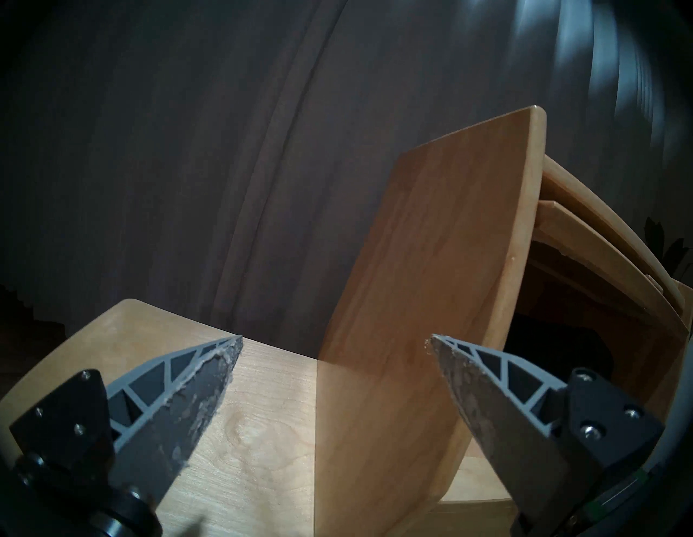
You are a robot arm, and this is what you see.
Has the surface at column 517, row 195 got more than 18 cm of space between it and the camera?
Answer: No.
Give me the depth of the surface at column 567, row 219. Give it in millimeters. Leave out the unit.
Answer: 132
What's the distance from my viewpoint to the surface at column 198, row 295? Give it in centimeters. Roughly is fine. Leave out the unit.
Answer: 101
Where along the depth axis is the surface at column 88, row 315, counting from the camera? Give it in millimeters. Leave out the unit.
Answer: 988
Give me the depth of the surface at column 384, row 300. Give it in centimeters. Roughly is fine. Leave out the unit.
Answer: 27
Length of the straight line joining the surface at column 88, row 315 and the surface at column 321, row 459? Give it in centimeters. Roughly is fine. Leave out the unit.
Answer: 132
